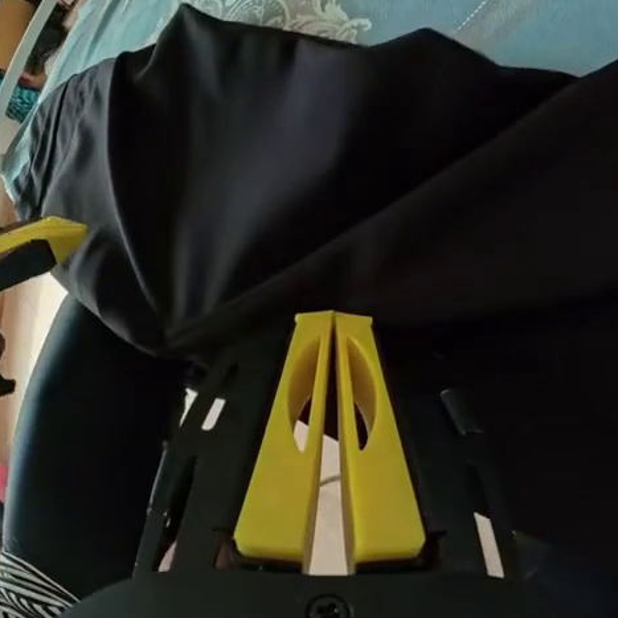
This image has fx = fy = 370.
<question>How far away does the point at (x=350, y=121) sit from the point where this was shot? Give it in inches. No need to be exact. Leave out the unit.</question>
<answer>9</answer>
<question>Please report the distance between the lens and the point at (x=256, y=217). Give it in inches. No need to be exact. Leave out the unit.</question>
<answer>11</answer>
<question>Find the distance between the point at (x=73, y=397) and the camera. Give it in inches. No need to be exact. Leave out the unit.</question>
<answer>14</answer>
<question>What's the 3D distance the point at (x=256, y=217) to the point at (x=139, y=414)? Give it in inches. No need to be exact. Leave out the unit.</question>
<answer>11</answer>
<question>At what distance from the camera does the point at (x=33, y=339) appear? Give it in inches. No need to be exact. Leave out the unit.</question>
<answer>87</answer>
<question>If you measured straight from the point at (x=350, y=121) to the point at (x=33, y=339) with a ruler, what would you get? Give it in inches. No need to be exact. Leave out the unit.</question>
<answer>111</answer>
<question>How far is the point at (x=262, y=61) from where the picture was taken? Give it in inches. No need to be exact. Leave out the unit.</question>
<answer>11</answer>
